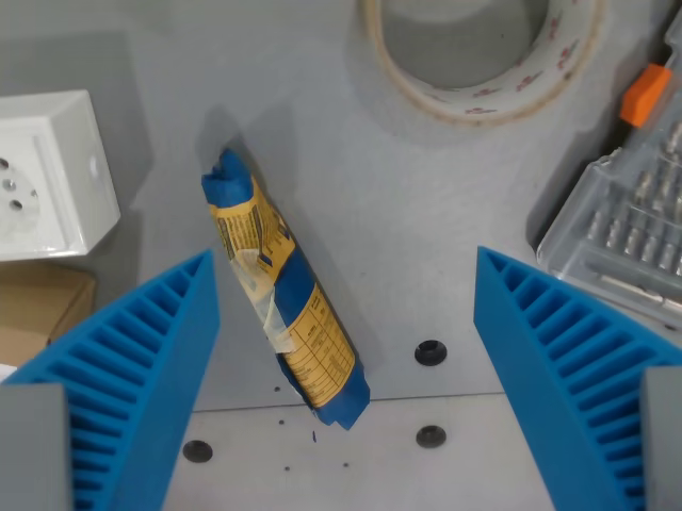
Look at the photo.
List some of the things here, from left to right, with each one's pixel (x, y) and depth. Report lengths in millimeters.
brown cardboard box: [39, 301]; 296 mm
white power socket: [58, 198]; 264 mm
blue yellow wrapped package: [314, 353]; 318 mm
masking tape roll: [567, 38]; 253 mm

